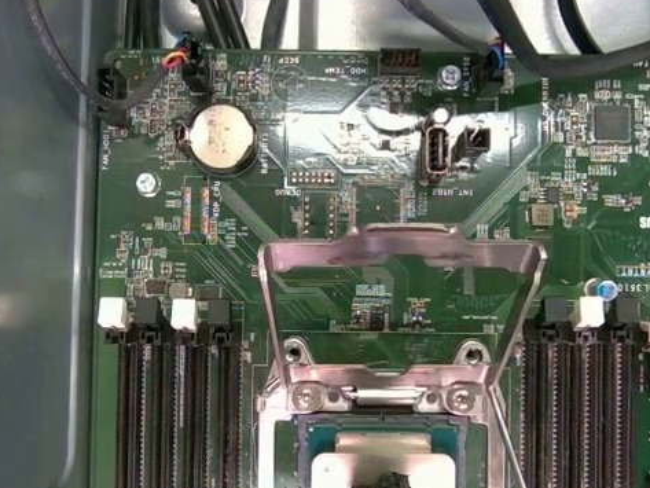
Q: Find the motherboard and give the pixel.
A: x=359, y=125
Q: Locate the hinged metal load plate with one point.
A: x=400, y=244
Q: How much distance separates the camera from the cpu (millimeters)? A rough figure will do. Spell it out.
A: One hundred fifty-six millimetres
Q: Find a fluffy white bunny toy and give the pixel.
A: Can't see any fluffy white bunny toy
